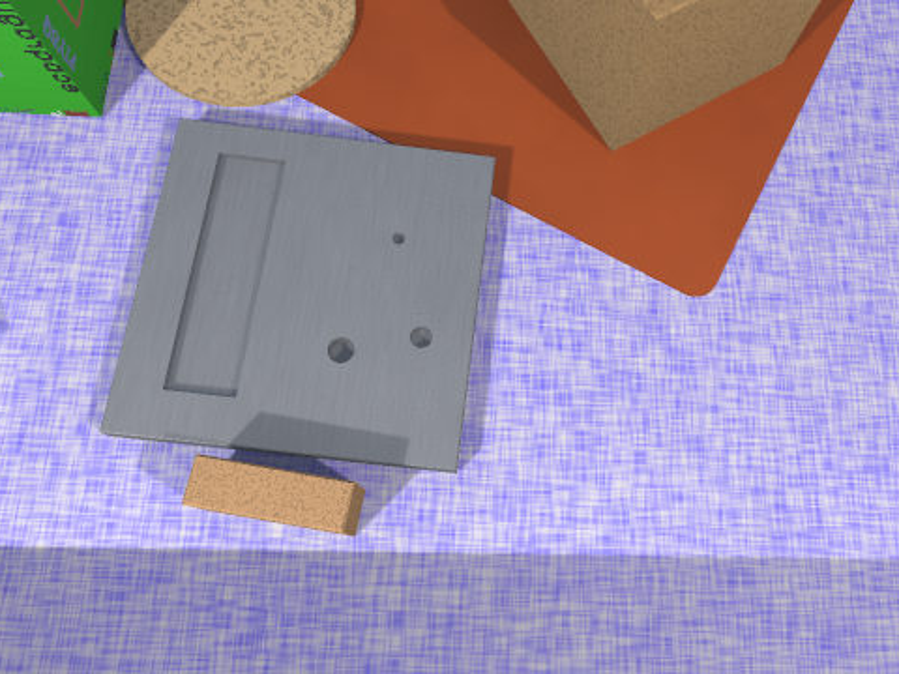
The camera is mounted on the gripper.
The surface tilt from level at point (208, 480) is 0°.
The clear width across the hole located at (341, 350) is 0.4 inches.
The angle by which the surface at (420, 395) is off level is 0°.
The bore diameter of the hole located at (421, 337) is 0.3 inches.
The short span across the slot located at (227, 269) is 1.1 inches.
